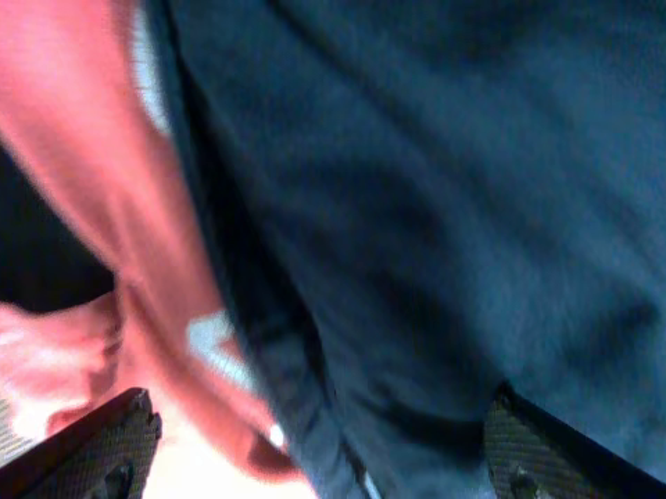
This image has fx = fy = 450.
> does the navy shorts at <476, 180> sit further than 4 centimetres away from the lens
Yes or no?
yes
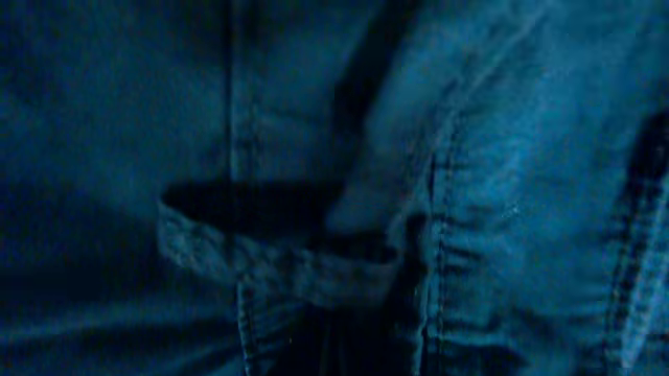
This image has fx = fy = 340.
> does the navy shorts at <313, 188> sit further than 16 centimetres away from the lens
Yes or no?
no
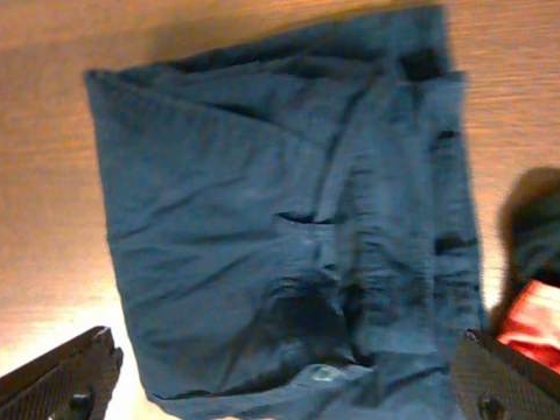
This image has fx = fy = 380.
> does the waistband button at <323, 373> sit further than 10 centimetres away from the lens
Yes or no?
yes
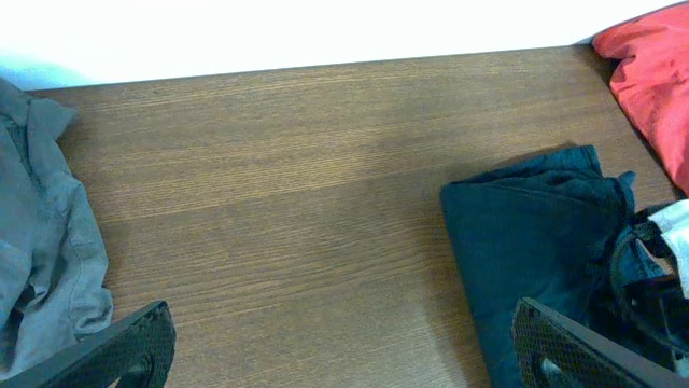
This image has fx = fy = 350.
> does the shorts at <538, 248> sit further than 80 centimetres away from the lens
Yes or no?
no
